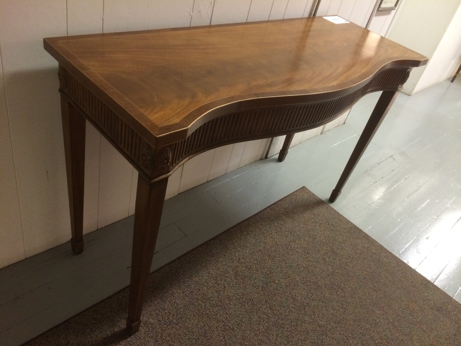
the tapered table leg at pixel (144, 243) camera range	1.95 m.
